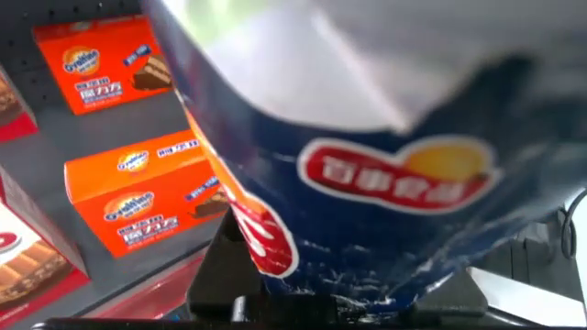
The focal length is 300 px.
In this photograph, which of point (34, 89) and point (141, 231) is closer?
point (141, 231)

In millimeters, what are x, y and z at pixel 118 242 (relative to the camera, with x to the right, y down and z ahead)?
(-162, 69, 279)

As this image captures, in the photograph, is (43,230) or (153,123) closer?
(43,230)

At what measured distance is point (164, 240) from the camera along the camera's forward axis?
1.012 feet

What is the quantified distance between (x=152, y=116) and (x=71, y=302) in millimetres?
252

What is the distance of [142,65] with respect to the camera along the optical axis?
41.8cm

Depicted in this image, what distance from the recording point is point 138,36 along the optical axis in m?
0.392

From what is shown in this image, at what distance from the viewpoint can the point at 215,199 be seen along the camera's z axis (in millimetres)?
318

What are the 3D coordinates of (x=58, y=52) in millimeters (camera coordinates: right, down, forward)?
(-272, -133, 346)

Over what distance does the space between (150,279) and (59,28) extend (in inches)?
12.13

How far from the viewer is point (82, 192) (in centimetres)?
22.8

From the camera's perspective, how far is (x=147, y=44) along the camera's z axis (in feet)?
1.325

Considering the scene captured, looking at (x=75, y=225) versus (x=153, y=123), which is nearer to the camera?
(x=75, y=225)

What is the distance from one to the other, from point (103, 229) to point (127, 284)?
6.1 centimetres

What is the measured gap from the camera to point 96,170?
24.1 cm

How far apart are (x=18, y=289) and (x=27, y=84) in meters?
0.270

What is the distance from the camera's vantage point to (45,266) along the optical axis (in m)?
0.239
